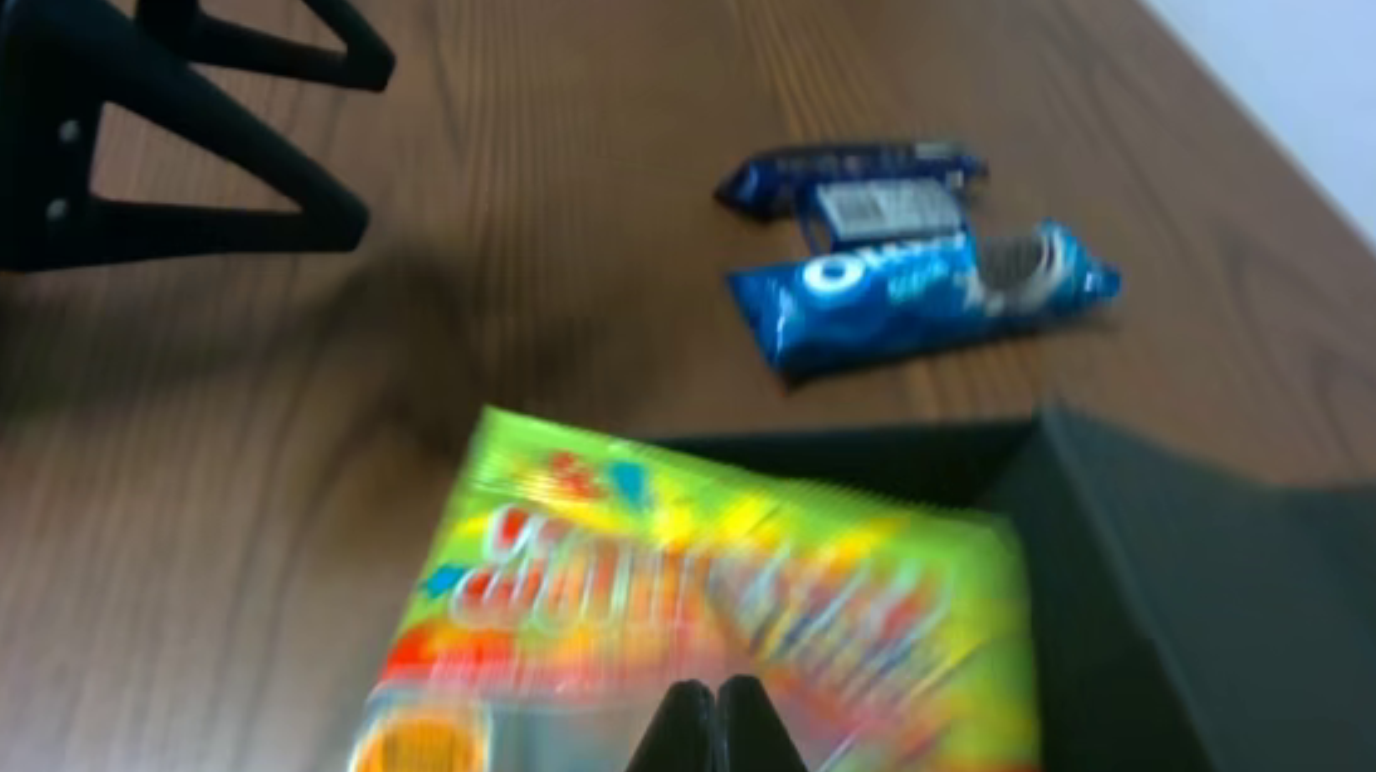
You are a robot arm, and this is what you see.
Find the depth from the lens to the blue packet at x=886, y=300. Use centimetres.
Roughly 35.1 centimetres
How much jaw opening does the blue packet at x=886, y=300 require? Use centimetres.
Roughly 4.9 centimetres
